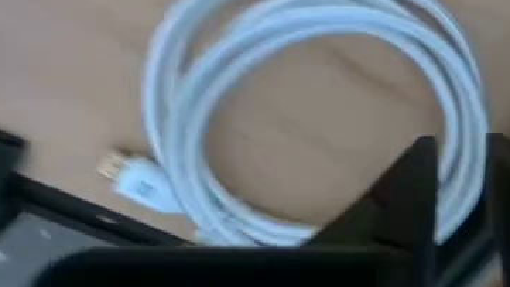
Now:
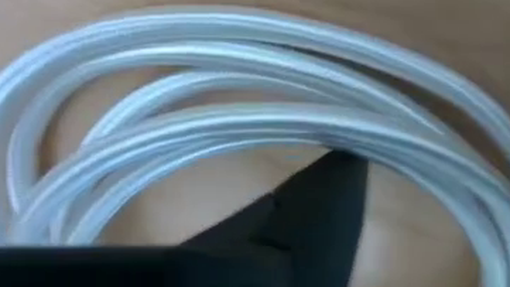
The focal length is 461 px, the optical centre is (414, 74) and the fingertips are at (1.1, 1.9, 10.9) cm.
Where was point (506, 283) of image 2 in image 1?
[458, 136]
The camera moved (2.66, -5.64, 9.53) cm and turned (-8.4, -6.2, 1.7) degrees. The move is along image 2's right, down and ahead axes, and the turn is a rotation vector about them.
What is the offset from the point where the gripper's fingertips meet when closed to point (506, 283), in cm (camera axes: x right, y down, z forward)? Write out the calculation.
In image 1: (458, 136)
Lens distortion: small
Corrected for the turn = (458, 136) rotated by (8.4, 6.2, -1.7) degrees = (509, 66)
Shift in y = 66 − 283 = -217 px
Pixels from centre = 66 − 74 = -8 px
Depth = (focal length × move down − pixels from centre × move ahead) ÷ shift = (461 × (-5.64) − (-8) × 9.53) ÷ (-217) = (-2600.04 − (-76.24)) ÷ (-217) = -2523.8 ÷ (-217) = 11.6 cm
Right of the camera = (x − centre x) × depth ÷ focal length = (506 − 414) × 11.6 ÷ 461 = 2.3 cm
Down from the camera = (y − centre y) × depth ÷ focal length = (283 − 74) × 11.6 ÷ 461 = 5.3 cm
Offset = (right, down, depth) − fingertips = (2.3, 5.3, 11.6) − (1.1, 1.9, 10.9) = (1.2, 3.4, 0.7) cm
Is that point where the fingertips would close? no
